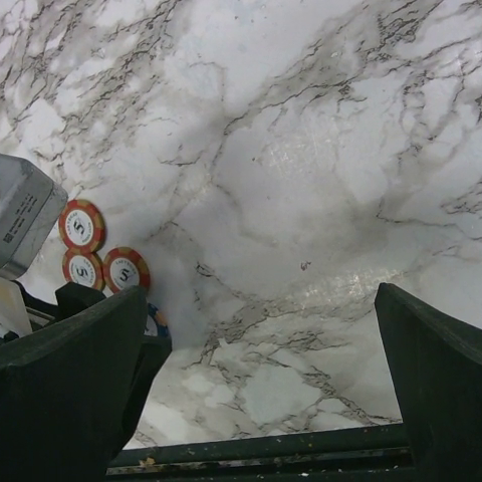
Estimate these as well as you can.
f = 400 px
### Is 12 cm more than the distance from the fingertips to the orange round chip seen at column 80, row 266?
no

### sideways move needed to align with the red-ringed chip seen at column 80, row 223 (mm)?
left: 133 mm

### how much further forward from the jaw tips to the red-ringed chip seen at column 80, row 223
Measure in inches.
4.4 in

